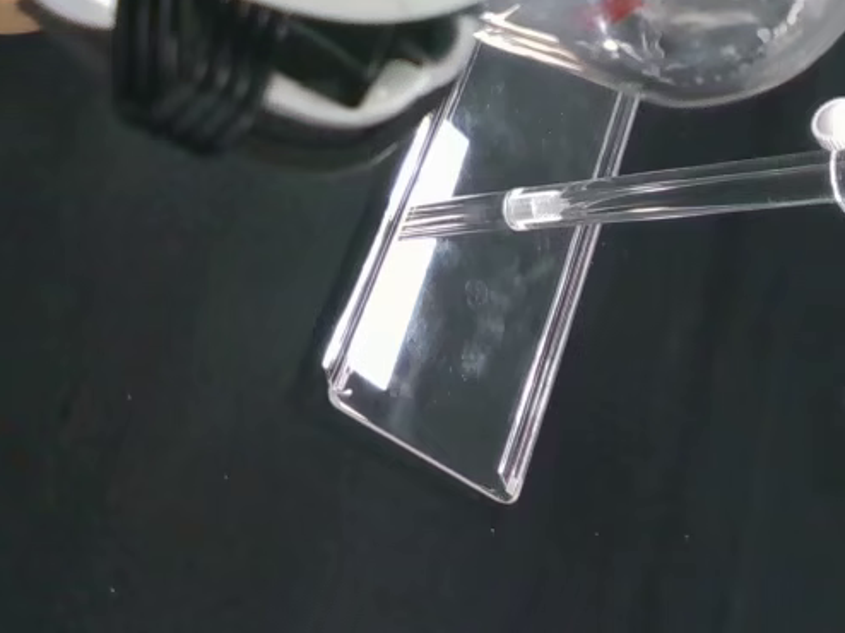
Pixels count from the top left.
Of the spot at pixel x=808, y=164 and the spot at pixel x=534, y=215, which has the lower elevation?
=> the spot at pixel x=534, y=215
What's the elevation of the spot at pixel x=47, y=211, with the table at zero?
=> ~0 mm
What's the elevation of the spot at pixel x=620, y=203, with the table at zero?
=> ~62 mm
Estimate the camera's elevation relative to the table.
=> ~269 mm
